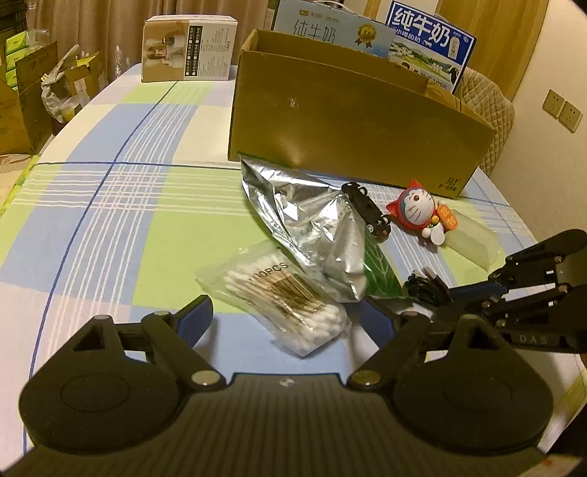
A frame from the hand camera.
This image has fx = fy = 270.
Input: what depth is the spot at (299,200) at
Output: Approximately 22.0 centimetres.
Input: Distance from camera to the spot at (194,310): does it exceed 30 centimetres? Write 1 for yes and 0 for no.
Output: 0
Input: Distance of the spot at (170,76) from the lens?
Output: Approximately 44.1 centimetres.
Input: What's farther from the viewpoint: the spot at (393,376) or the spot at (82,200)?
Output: The spot at (82,200).
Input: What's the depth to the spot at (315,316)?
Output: Approximately 16.4 centimetres.
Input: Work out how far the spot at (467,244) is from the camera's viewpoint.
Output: Approximately 26.4 centimetres.
